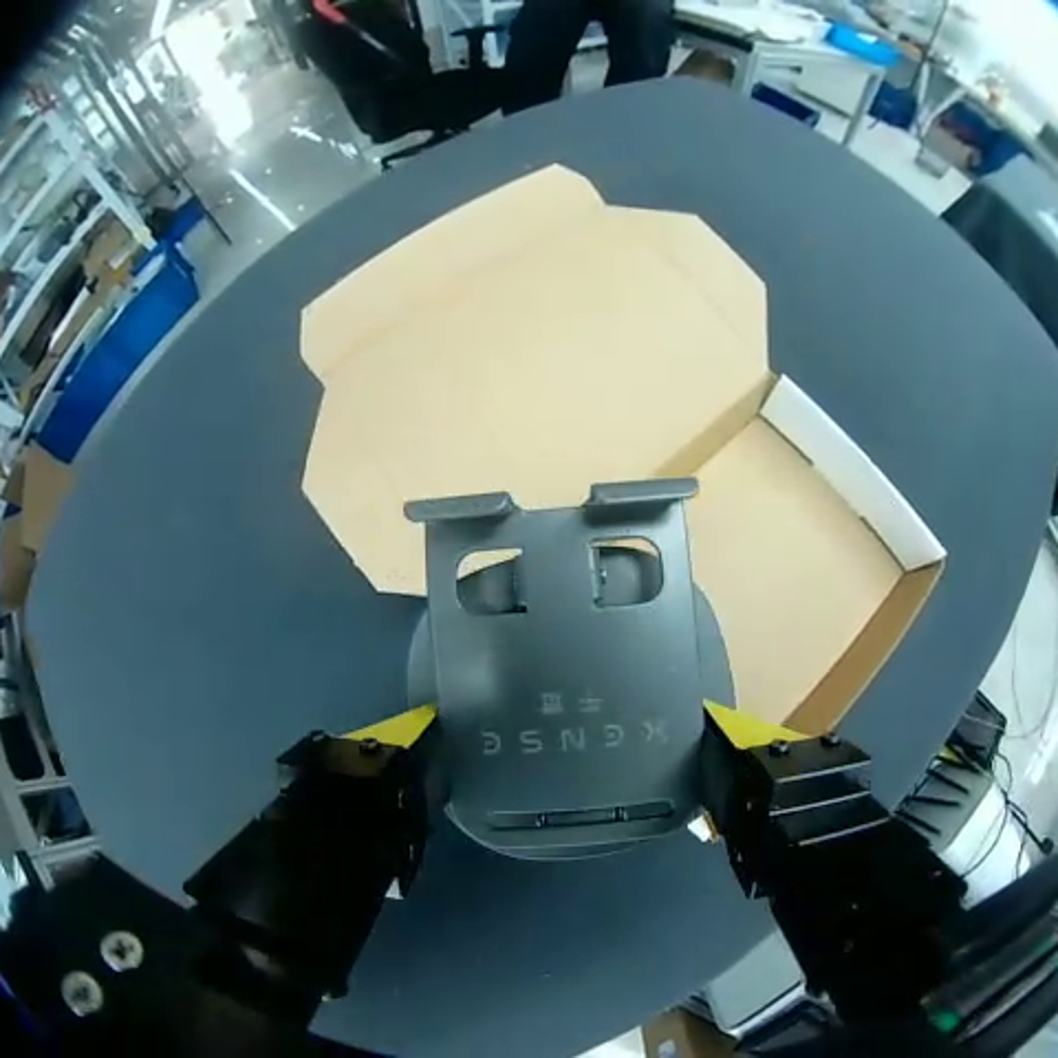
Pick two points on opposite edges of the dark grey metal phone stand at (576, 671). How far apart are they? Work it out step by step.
Real size: about 6.0 cm
Edge pixels: (438, 684), (699, 660)
Apparent size = sqrt((699 - 438)^2 + (684 - 660)^2) = 262 px
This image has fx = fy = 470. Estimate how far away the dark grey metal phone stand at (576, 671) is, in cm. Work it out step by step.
Distance = focal length * real size / apparent size = 470 * 6.0 / 262 = 10.8 cm
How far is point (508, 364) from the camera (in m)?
0.210
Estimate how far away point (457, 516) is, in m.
0.100
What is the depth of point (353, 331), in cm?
19.4
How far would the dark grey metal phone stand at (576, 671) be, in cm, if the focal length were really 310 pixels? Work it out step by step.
Distance = focal length * real size / apparent size = 310 * 6.0 / 262 = 7.1 cm
